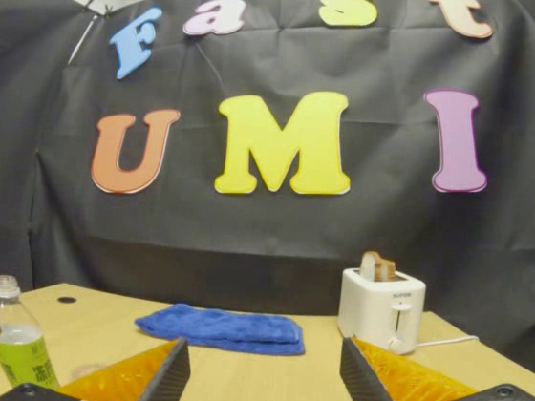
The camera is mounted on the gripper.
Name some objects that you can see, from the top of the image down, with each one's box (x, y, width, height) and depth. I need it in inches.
1. blue letter F: [110, 7, 52, 72]; 37.9 in
2. yellow letter M: [215, 92, 136, 103]; 30.3 in
3. orange letter U: [91, 110, 90, 84]; 34.5 in
4. white toaster: [337, 268, 88, 86]; 18.9 in
5. blue towel: [135, 304, 170, 51]; 22.4 in

